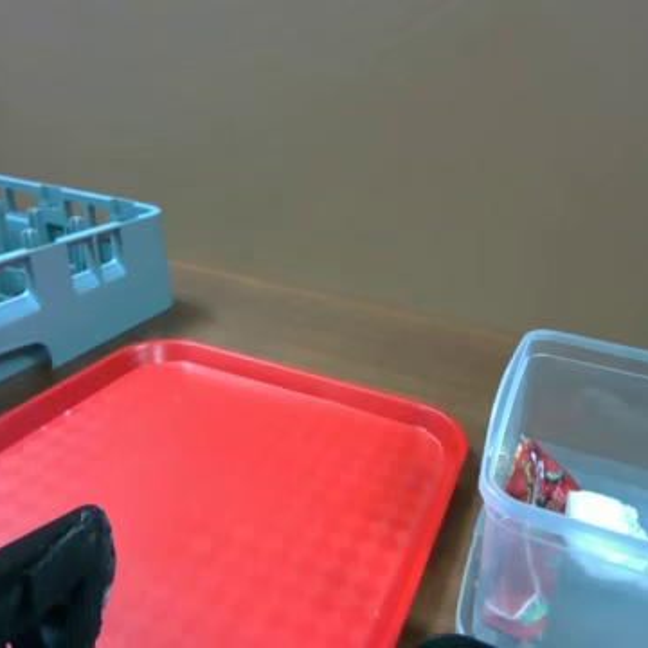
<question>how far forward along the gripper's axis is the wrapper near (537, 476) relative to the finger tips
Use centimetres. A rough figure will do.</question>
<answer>23</answer>
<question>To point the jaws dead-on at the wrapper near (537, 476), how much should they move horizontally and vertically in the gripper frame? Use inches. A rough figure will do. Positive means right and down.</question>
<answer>(4, 7)</answer>
